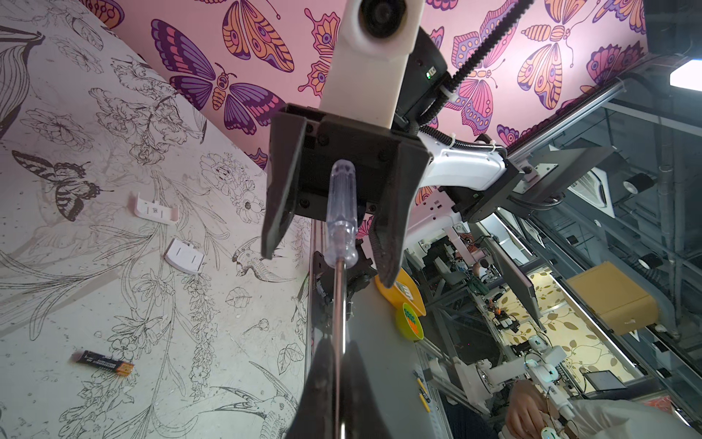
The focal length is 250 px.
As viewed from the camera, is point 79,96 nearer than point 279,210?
No

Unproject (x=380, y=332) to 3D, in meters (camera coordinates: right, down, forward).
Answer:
(0.123, 0.314, 0.704)

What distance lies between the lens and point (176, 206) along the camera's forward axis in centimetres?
40.1

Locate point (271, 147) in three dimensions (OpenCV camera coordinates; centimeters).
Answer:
(-3.4, -3.3, 13.0)

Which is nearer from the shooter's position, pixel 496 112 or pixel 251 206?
pixel 251 206

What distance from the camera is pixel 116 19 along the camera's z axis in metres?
0.54

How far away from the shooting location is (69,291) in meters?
0.25

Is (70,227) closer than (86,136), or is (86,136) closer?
(70,227)

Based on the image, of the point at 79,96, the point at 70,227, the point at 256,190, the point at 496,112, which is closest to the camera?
the point at 70,227

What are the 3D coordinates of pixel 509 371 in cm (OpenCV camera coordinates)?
(61.8, 52.5, 88.0)

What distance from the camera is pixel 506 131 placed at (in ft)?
2.38

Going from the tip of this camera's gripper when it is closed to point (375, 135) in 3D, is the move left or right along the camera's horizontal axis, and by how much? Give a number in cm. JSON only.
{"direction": "right", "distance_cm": 2.5}

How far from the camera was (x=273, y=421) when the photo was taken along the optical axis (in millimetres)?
337

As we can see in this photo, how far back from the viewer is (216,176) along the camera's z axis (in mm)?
519

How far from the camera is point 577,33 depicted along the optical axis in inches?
23.49

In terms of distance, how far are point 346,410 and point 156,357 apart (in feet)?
1.00

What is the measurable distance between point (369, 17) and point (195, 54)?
0.64 metres

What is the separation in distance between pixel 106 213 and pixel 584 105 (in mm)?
1075

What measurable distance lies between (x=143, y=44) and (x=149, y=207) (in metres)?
0.45

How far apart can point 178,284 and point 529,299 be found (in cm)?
79.2

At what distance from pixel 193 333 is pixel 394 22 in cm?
37.0

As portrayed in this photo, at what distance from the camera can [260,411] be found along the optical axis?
331 millimetres

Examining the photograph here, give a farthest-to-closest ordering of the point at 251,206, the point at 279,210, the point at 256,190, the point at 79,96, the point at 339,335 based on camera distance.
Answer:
the point at 256,190 → the point at 251,206 → the point at 79,96 → the point at 279,210 → the point at 339,335

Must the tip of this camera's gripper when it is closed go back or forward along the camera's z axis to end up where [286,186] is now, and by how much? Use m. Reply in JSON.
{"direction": "forward", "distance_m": 0.023}

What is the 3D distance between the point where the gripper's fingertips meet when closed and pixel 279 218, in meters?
0.06

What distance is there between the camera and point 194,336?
12.50 inches

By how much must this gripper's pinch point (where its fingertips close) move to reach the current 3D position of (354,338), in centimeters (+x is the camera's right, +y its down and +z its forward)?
(4.2, 22.4, 49.3)
